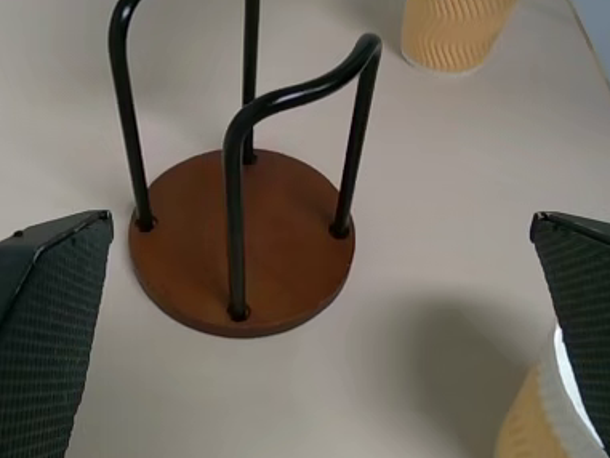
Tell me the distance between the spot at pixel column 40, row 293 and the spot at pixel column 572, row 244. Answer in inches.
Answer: About 2.9 inches apart.
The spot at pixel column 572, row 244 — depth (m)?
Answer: The camera is 0.097 meters from the spot at pixel column 572, row 244.
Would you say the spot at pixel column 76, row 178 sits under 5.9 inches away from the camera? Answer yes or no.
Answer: No
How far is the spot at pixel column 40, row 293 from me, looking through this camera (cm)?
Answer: About 7.3 centimeters.
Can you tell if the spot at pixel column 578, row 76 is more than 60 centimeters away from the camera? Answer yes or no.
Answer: No
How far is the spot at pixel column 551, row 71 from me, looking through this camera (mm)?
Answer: The spot at pixel column 551, row 71 sits about 404 millimeters away.
